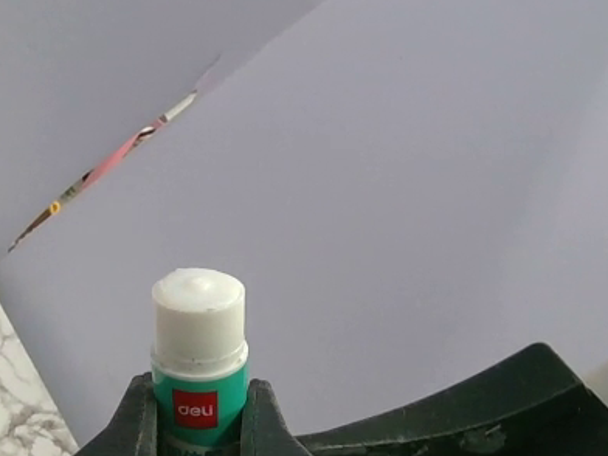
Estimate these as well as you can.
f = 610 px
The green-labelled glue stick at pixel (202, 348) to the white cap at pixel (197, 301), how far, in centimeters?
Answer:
0.9
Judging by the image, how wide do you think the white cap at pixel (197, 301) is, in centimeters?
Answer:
1.7
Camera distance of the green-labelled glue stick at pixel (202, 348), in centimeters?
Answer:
11.4
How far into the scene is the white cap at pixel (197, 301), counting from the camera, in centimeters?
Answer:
11.3
